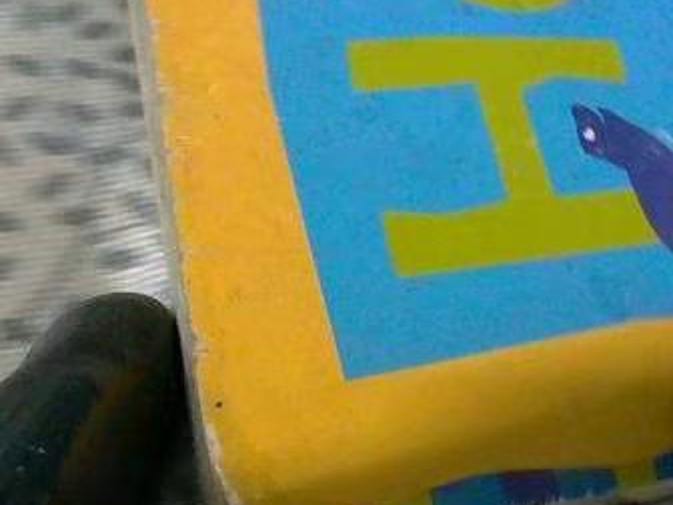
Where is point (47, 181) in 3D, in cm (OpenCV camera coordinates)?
(-3.7, -0.9, 10.9)

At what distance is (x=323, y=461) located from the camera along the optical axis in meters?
0.081

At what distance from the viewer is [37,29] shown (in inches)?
4.66

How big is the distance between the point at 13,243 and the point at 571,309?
0.227 ft

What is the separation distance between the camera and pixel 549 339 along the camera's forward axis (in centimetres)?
9.2

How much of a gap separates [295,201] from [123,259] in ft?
0.090

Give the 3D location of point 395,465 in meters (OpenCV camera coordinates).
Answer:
(0.006, 0.022, 0.083)

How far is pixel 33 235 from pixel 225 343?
36 millimetres

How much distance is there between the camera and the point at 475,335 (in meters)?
0.091

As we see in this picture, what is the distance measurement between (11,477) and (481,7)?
0.269 ft

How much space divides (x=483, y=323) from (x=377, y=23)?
0.135ft

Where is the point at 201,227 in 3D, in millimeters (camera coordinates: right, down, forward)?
(-14, -2, 89)

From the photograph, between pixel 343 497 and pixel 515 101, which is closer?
pixel 343 497

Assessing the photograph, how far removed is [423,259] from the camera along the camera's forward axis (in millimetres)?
93

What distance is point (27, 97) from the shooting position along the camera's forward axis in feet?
0.374

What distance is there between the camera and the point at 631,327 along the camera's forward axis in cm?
9.6

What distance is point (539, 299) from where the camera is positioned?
9.4 cm

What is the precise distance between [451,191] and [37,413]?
0.052 metres

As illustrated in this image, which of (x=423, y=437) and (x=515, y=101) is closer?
(x=423, y=437)

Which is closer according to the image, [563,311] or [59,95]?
[563,311]

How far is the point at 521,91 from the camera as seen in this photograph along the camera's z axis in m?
0.107
